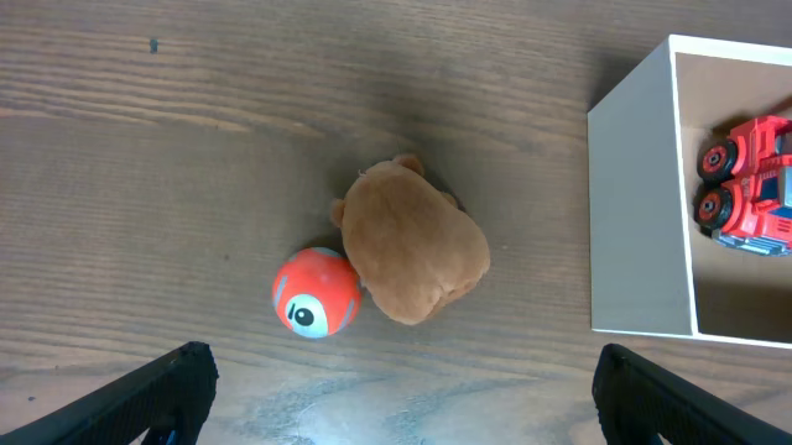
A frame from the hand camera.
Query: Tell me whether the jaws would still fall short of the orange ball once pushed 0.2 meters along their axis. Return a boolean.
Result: false
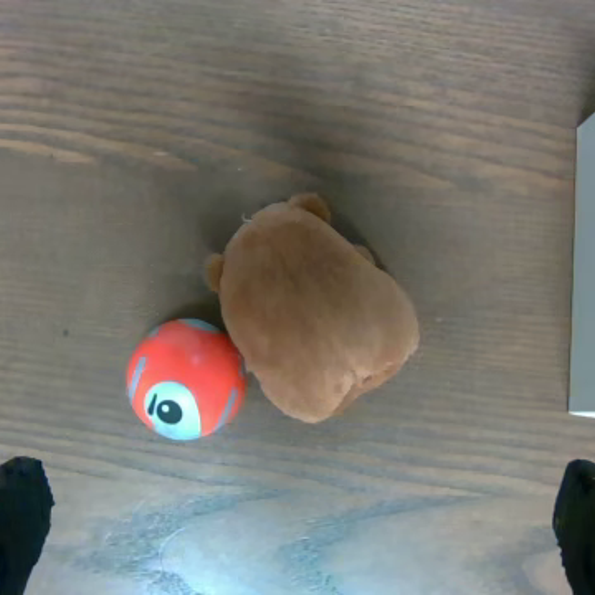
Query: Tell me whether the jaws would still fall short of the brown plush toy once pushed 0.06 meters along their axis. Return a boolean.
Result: true
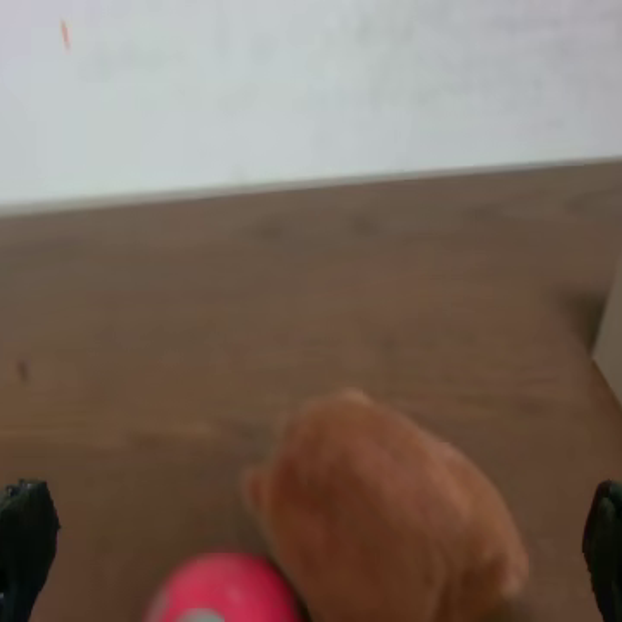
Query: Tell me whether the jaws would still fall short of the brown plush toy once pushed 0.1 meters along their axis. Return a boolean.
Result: false
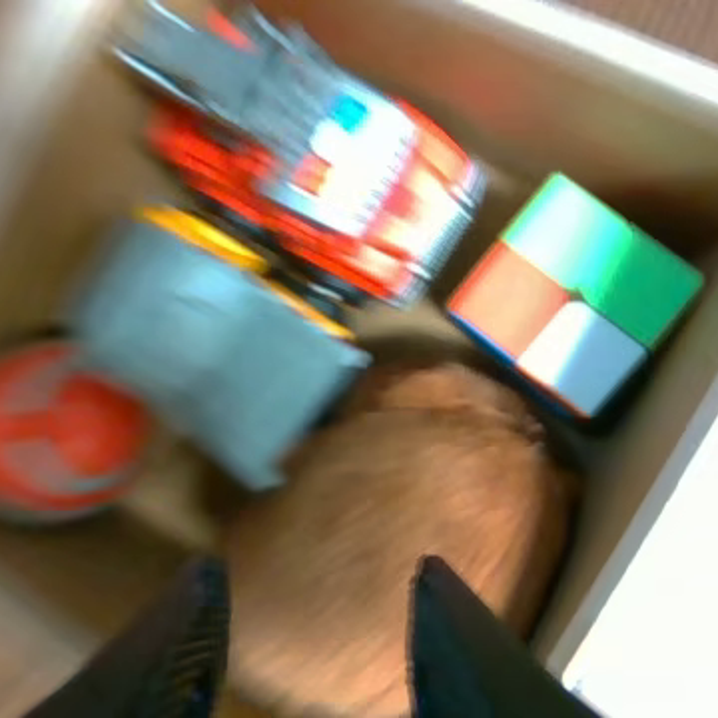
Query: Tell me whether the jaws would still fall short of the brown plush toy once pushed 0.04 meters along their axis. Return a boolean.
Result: true
